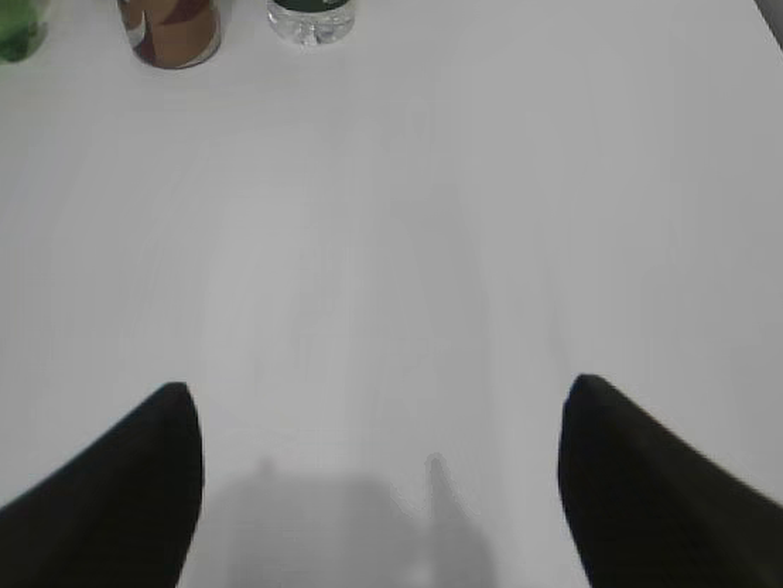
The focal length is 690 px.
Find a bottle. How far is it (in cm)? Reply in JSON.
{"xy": [310, 7], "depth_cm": 40.4}
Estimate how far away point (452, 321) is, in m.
0.311
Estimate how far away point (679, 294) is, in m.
0.323
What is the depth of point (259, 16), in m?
0.449
